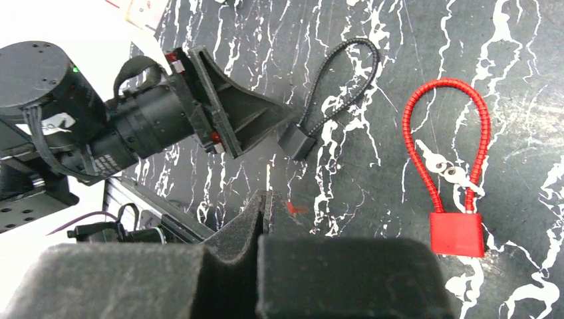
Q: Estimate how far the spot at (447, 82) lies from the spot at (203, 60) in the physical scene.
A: ~19.4 centimetres
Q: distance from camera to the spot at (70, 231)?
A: ~41.7 centimetres
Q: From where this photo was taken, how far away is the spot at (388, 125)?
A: ~26.4 centimetres
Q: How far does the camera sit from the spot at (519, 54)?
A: ~20.3 centimetres
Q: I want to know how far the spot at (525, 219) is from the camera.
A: ~19.8 centimetres
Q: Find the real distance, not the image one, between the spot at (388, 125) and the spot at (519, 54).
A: ~10.3 centimetres
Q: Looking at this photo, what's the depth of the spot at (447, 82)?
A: ~22.7 centimetres
